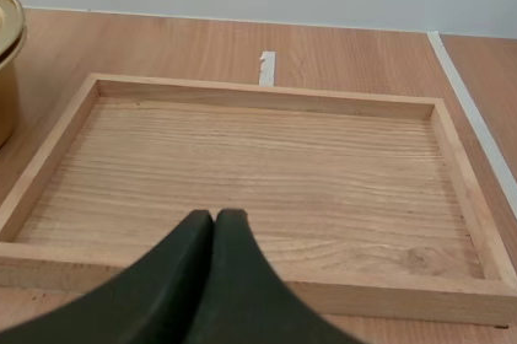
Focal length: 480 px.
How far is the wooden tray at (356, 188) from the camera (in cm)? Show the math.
True size ≈ 26.0 cm
Edge pixels: (19, 179), (490, 213)
Size in the image = √((490 − 19)² + (213 − 179)²) = 472 px
Depth = focal length × true size ÷ size in the image = 480 × 26.0 ÷ 472 = 26.4 cm
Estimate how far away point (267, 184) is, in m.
0.290
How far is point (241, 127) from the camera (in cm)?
33.4
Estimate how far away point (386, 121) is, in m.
0.346
